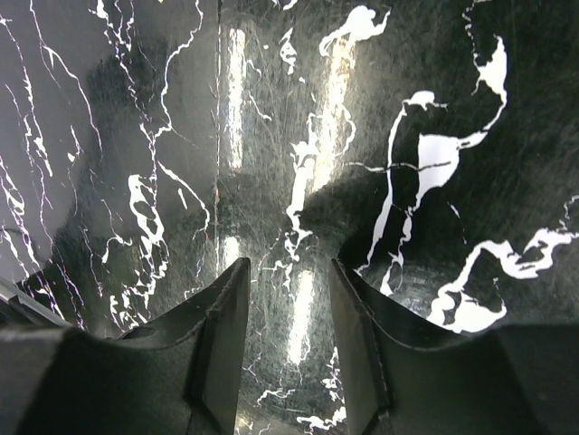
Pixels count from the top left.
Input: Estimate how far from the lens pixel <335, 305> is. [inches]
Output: 5
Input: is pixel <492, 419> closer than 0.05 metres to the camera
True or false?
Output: true
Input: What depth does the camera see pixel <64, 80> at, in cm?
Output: 19
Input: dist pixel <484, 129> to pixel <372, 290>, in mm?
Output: 58
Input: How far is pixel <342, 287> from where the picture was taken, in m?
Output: 0.11
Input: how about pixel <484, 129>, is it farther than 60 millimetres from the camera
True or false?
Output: true
